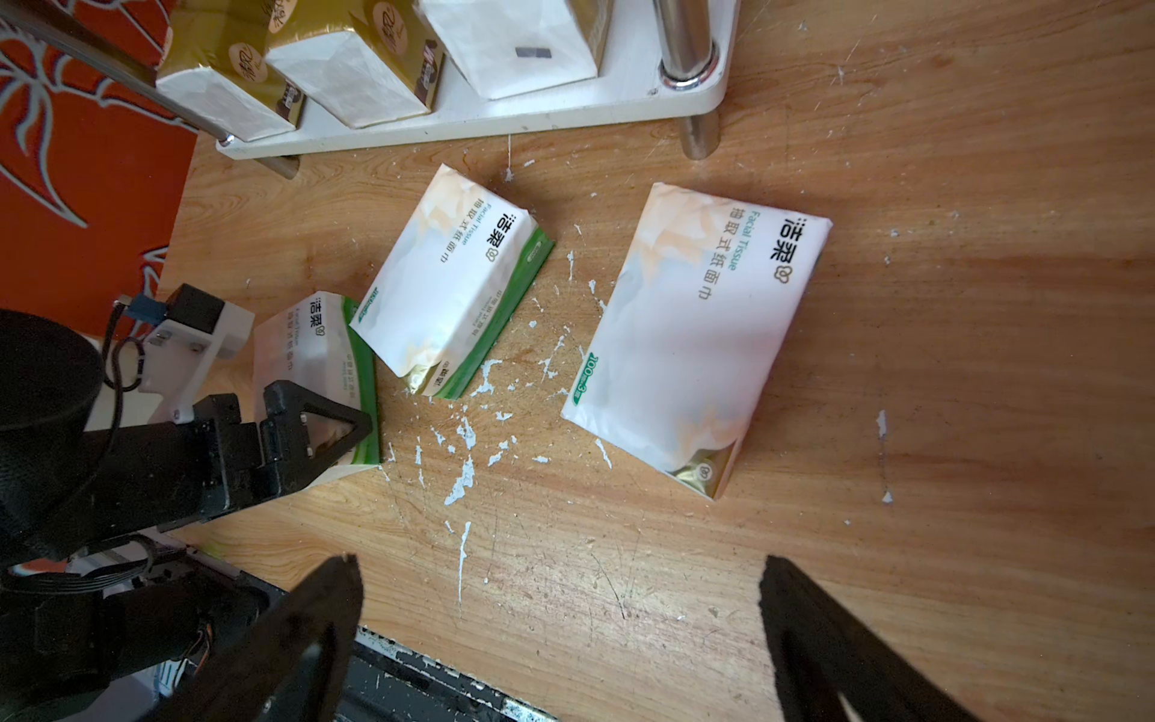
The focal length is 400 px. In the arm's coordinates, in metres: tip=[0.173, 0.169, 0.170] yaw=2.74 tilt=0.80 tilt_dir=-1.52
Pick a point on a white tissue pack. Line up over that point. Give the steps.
White tissue pack: at (719, 259)
Going straight down, the gripper lands at: (679, 510)
Error right in the image ≈ 0.035 m
Error up in the image ≈ 0.116 m
Image right, in the arm's axes = (cos(yaw), sin(yaw)) = (cos(2.74), sin(2.74)) = (-0.920, 0.391)
Image up, in the arm's axes = (-sin(yaw), cos(yaw)) = (-0.391, -0.920)
Move = error right * image right + error up * image up = 0.035 * (-0.920, 0.391) + 0.116 * (-0.391, -0.920) = (-0.078, -0.093) m
Goal = tip + move = (0.173, 0.169) + (-0.078, -0.093) = (0.095, 0.076) m
Length of the move = sqrt((-0.078)^2 + (-0.093)^2) = 0.121 m
Already lined up (within 0.02 m)? 0.121 >= 0.02, so no
